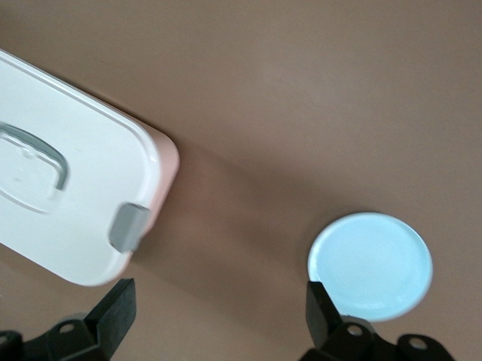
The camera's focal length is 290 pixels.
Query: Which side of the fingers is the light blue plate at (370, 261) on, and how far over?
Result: 223 mm right
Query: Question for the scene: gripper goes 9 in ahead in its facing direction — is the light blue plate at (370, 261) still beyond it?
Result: yes
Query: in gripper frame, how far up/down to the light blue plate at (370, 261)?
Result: 107 mm down
